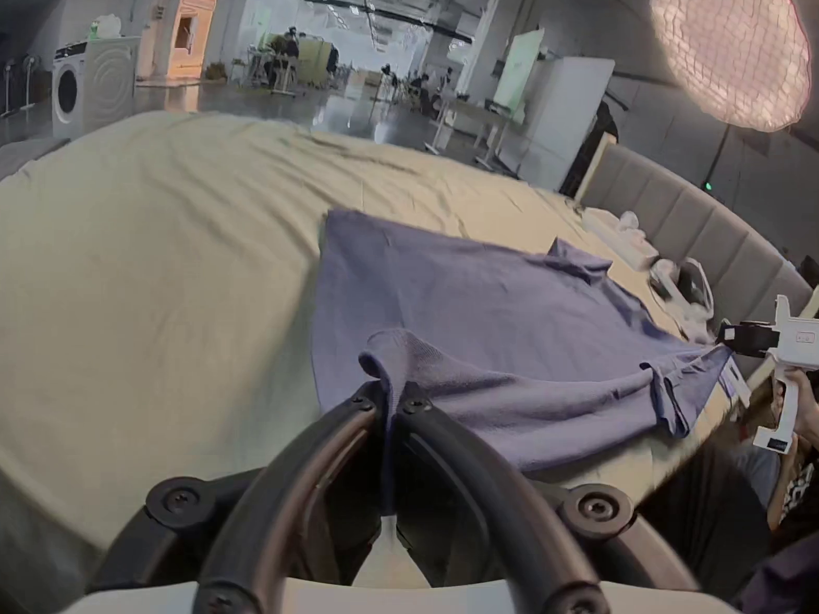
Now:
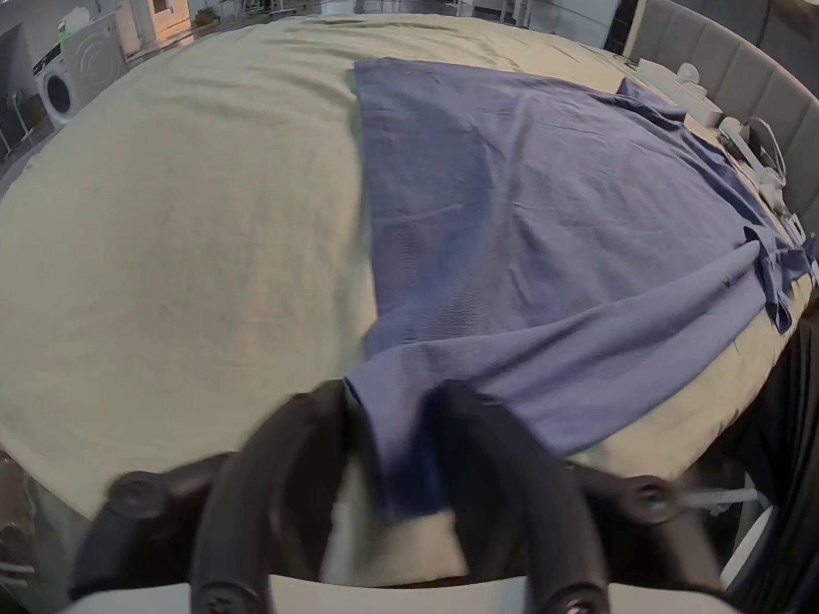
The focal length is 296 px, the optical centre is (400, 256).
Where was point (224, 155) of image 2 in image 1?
[210, 281]
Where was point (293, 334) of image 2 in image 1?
[251, 442]
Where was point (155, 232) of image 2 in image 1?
[150, 333]
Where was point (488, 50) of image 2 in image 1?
[443, 204]
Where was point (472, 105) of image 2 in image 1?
[410, 274]
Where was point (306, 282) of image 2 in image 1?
[263, 409]
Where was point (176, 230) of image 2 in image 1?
[168, 338]
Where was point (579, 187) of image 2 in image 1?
[477, 357]
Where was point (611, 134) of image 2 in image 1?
[527, 300]
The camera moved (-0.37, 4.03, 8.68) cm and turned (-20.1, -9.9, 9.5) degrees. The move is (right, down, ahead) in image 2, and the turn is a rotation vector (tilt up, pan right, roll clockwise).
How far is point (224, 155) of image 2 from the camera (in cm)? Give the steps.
Match in image 1: (210, 281)
Lens distortion: too large to triangulate
Estimated depth ≈ 21.3 cm
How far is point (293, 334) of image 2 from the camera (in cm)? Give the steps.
Match in image 1: (251, 442)
Lens distortion: too large to triangulate
Estimated depth ≈ 13.0 cm
